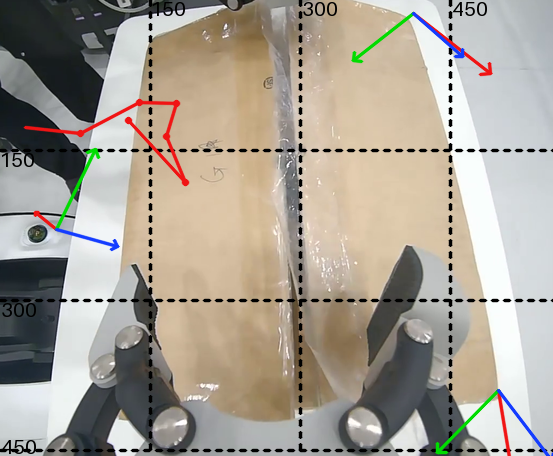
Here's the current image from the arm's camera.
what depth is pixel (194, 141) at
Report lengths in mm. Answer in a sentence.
I'd say 199 mm.
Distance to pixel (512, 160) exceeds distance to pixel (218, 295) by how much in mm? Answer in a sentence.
Depth difference is 866 mm.
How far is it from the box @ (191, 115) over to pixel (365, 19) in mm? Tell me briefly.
Somewhere around 179 mm.
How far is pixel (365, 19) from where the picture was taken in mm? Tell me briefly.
234 mm.
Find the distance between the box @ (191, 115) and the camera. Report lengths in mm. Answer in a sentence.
It's roughly 206 mm from the lens.
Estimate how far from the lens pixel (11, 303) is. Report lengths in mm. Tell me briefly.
Maybe 570 mm.
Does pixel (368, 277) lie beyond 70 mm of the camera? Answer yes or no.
Yes
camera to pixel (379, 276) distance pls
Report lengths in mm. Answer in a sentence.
I'd estimate 160 mm.
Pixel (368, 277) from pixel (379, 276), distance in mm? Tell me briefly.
~6 mm
